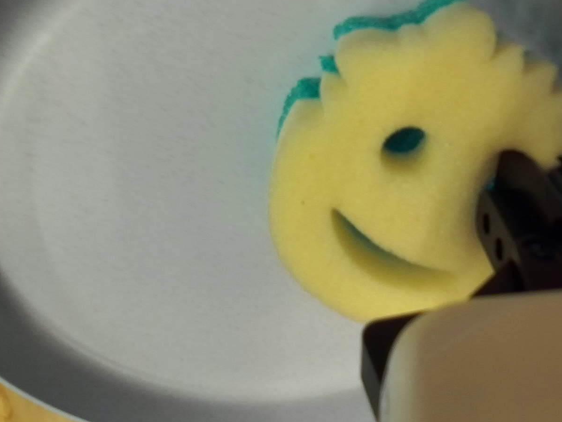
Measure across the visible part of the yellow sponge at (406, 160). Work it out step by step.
Physical span ≈ 9.6 cm
Edge pixels: (311, 294), (496, 35)
Apparent span = sqrt((496 - 311)^2 + (294 - 35)^2) = 318 px
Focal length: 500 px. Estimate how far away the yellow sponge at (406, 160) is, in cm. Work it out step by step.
Distance from the camera = focal length * physical span / apparent span = 500 * 9.6 / 318 = 15.1 cm
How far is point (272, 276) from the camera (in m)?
0.215
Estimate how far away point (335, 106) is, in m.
0.137
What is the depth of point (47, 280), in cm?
19.9
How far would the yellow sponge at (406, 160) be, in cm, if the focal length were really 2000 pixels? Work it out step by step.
Distance from the camera = focal length * physical span / apparent span = 2000 * 9.6 / 318 = 60.4 cm
